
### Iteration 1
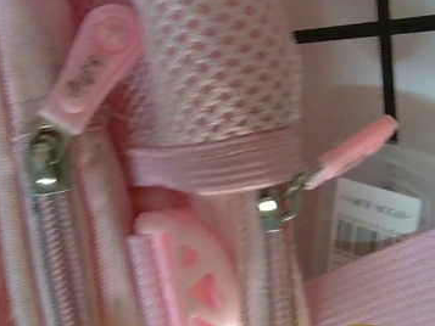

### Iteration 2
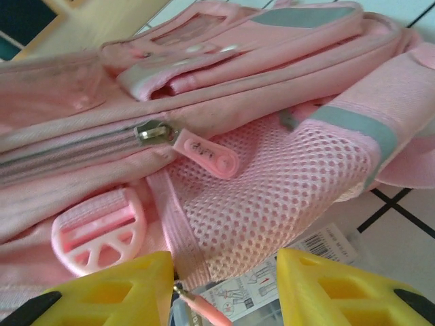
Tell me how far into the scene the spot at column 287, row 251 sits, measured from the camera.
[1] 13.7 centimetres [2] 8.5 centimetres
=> 2
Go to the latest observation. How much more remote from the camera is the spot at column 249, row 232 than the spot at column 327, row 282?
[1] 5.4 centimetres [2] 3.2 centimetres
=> 2
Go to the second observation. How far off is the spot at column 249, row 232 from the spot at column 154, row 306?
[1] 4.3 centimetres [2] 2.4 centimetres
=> 1
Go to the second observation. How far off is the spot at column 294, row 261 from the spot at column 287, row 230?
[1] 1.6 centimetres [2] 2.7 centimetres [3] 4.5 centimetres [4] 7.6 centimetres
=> 2
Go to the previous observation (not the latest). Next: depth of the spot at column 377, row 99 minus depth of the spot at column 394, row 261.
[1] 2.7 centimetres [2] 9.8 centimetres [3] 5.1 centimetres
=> 1
